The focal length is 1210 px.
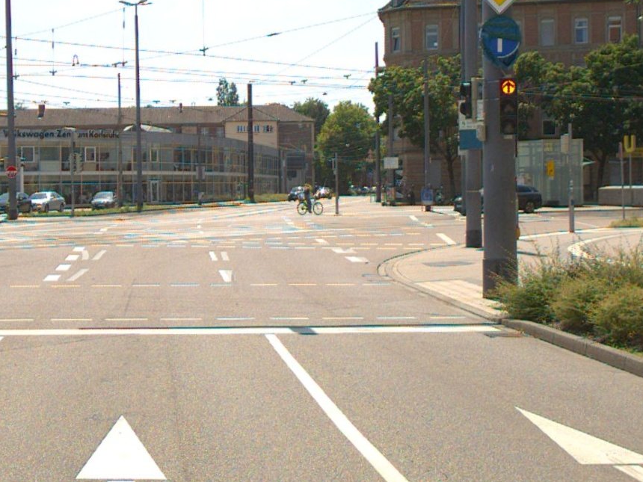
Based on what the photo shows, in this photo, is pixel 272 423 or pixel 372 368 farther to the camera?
pixel 372 368

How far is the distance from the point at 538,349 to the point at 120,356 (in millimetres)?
4256

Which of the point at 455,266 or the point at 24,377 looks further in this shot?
the point at 455,266

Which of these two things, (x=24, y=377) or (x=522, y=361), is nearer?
(x=24, y=377)

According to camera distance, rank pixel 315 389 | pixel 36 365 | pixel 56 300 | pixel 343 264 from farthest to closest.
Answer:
1. pixel 343 264
2. pixel 56 300
3. pixel 36 365
4. pixel 315 389

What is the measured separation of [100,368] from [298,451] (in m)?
3.91

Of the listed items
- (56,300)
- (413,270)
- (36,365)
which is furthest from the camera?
(413,270)

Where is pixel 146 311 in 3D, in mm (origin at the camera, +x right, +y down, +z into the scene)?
(-2362, 913, 16183)

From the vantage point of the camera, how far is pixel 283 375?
10615 mm

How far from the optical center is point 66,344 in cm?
1244

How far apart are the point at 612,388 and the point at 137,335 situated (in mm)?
5360

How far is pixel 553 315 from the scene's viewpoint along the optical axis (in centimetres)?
1480

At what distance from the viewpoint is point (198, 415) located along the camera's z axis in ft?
28.4

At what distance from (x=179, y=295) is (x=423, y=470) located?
1225 centimetres

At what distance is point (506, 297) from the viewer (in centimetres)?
1543

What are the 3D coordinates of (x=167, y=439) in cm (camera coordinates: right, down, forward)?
(-98, 121, 769)

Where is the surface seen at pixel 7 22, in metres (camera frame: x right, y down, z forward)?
(-16.74, -11.14, 63.01)

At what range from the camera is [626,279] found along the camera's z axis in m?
13.4

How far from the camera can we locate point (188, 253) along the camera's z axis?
3002 centimetres

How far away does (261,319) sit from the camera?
15.3 m

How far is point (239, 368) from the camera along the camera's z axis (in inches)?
436

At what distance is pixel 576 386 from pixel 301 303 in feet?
25.4

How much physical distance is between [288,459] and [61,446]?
4.66 ft
